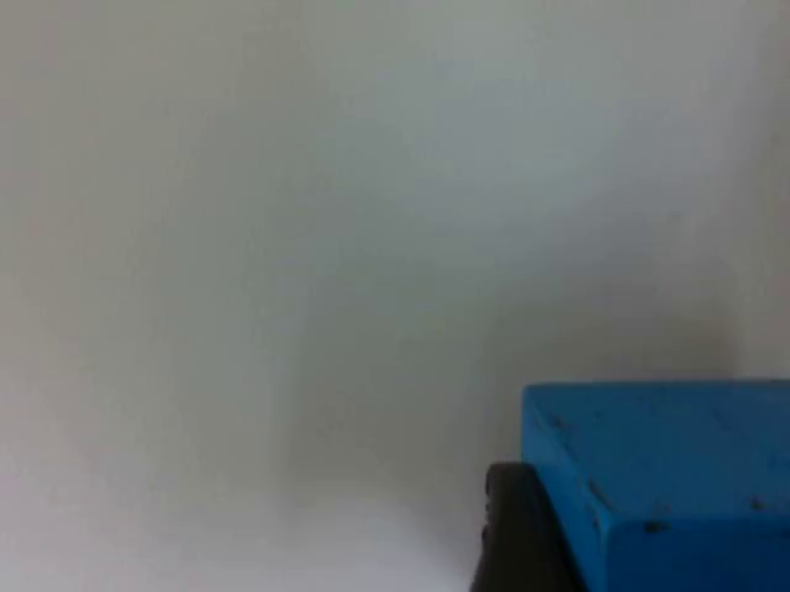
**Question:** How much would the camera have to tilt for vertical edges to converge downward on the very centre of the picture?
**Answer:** 16 deg

